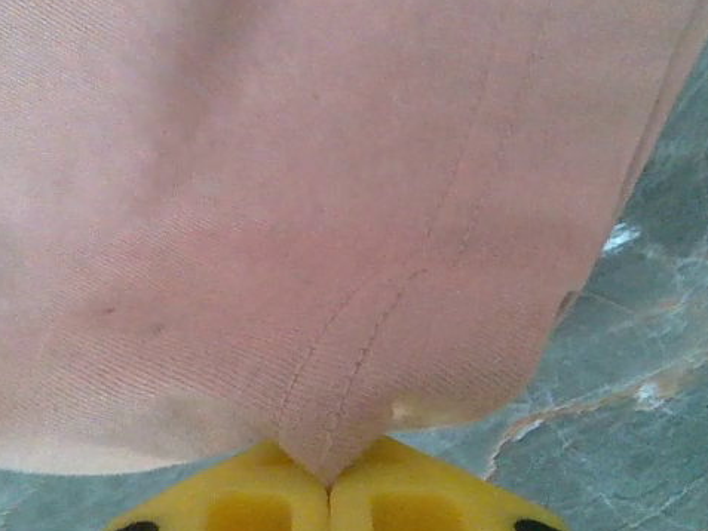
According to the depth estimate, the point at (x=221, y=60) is 9.7 cm from the camera.
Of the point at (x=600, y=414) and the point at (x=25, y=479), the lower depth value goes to the point at (x=600, y=414).
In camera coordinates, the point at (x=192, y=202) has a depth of 10.6 cm.
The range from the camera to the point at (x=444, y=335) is 8.5 cm.
